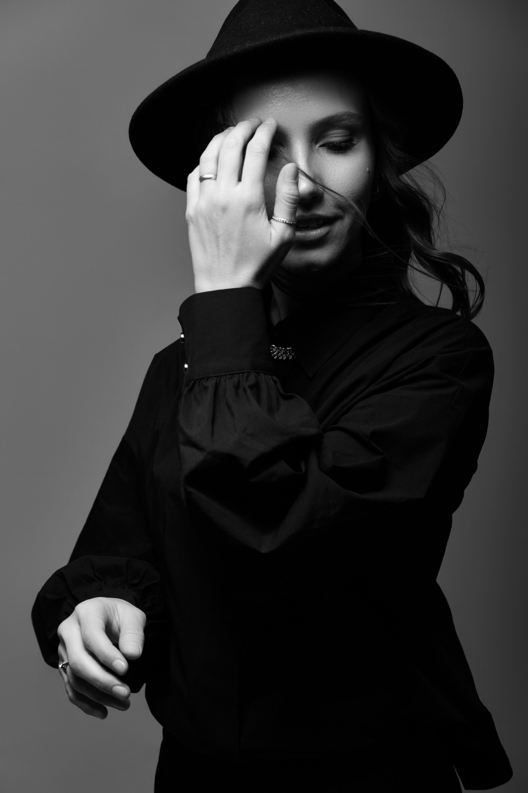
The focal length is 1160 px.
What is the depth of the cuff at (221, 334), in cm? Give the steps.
Edges: (220, 290), (230, 373)
Physical span ≈ 7.5 cm
Span in the image = √((230 - 220)² + (373 - 290)²) = 84 px
Depth = focal length · physical span / span in the image = 1160 · 7.5 / 84 = 103.6 cm
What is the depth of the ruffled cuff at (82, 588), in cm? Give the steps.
Edges: (32, 623), (161, 583)
Physical span ≈ 12.9 cm
Span in the image = √((161 - 32)² + (623 - 583)²) = 135 px
Depth = focal length · physical span / span in the image = 1160 · 12.9 / 135 = 110.8 cm
